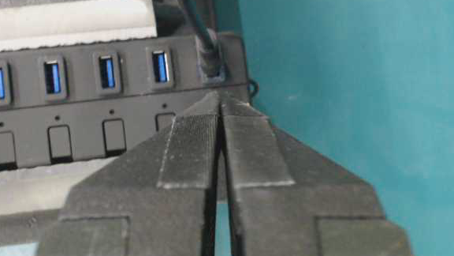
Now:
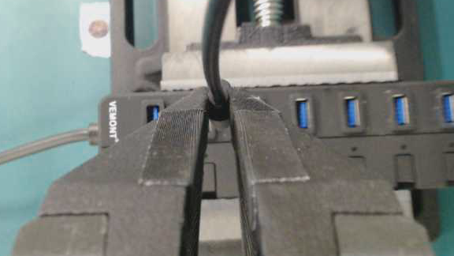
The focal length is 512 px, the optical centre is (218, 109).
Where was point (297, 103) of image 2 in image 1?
[47, 67]
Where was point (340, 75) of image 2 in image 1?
[95, 34]
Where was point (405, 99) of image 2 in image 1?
[165, 56]
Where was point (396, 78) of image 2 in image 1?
[155, 34]
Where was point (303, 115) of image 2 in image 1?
[55, 80]
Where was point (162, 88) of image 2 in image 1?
out of view
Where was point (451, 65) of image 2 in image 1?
[250, 17]
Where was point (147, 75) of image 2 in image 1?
out of view
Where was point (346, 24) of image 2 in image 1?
out of view
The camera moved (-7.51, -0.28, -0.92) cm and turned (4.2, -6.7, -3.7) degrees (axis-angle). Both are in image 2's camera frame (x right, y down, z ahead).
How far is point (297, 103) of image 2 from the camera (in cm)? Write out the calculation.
Match in image 1: (47, 67)
Lens distortion: small
Corrected for the turn = (47, 67) rotated by (-4.2, 6.7, 3.7) degrees = (114, 97)
Shift in x = 114 − 297 = -183 px
Pixels from centre = 114 − 218 = -104 px
Depth = (focal length × move right − pixels from centre × move ahead) ÷ shift = (512 × (-7.51) − (-104) × (-0.92)) ÷ (-183) = (-3845.12 − 95.68) ÷ (-183) = -3940.8 ÷ (-183) = 21.5 cm
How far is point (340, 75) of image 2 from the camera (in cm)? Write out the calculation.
Match in image 1: (95, 34)
Lens distortion: small
Corrected for the turn = (95, 34) rotated by (-4.2, 6.7, 3.7) degrees = (161, 67)
Shift in x = 161 − 340 = -179 px
Pixels from centre = 161 − 218 = -57 px
Depth = (focal length × move right − pixels from centre × move ahead) ÷ shift = (512 × (-7.51) − (-57) × (-0.92)) ÷ (-179) = (-3845.12 − 52.44) ÷ (-179) = -3897.56 ÷ (-179) = 21.8 cm
